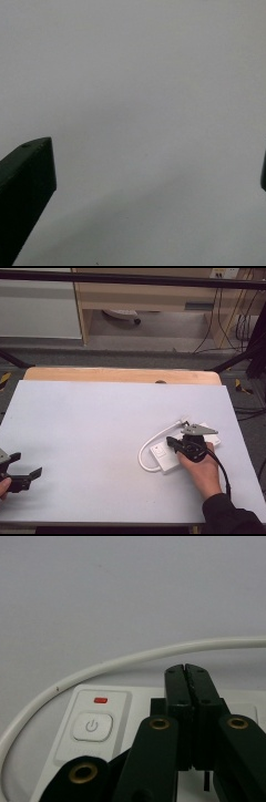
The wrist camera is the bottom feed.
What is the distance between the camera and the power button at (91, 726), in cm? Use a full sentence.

From the lens, the power button at (91, 726) is about 10.8 centimetres away.

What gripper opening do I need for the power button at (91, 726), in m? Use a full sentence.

The breadth of the power button at (91, 726) is about 0.012 metres.

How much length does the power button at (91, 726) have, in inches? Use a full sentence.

The estimate for the length of the power button at (91, 726) is 0.7 inches.

